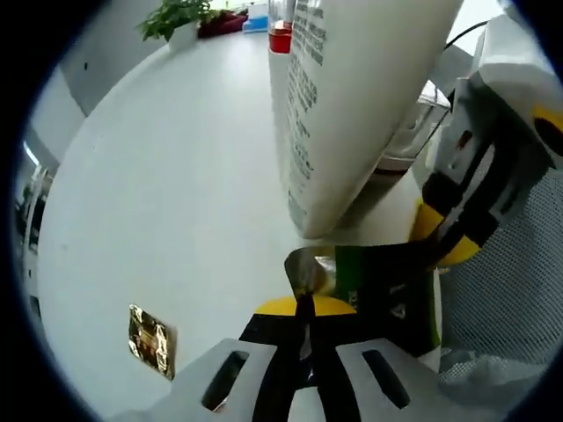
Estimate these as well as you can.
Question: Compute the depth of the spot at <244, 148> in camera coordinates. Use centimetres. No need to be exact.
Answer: 18 centimetres.

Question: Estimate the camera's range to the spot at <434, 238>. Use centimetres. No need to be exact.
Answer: 11 centimetres.

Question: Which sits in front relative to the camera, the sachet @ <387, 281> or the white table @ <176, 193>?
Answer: The sachet.

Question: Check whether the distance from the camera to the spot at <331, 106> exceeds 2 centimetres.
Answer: Yep.

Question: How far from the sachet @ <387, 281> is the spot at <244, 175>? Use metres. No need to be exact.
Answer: 0.16 metres.

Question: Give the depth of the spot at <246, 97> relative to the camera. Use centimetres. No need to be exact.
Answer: 22 centimetres.

